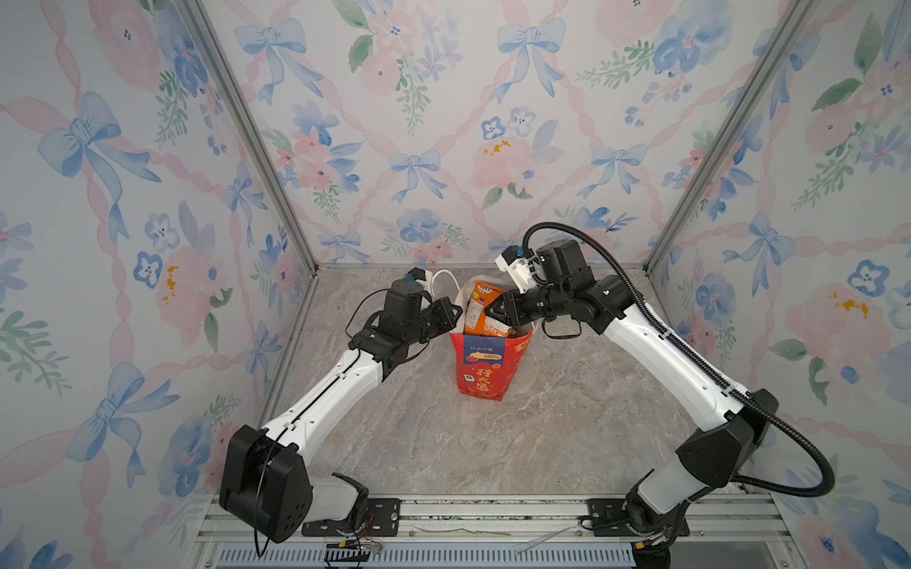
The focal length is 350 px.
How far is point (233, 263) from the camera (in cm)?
85.0
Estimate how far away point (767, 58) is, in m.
0.763
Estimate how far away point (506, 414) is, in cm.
90.4
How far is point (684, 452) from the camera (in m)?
0.487
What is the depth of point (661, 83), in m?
0.835
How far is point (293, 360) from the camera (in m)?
1.022
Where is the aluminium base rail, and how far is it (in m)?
(438, 532), 0.741 m
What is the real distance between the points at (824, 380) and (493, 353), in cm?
61.8
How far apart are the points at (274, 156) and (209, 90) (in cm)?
19.9
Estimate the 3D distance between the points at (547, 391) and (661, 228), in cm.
66.4
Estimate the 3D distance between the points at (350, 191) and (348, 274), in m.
0.291
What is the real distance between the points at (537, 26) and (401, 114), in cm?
36.0
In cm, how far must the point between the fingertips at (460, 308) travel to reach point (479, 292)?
5.6
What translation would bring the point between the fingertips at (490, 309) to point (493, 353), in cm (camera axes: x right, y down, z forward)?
0.9, 9.6, 2.3
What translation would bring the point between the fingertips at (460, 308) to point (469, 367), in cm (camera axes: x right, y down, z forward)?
2.2, 13.4, 0.4
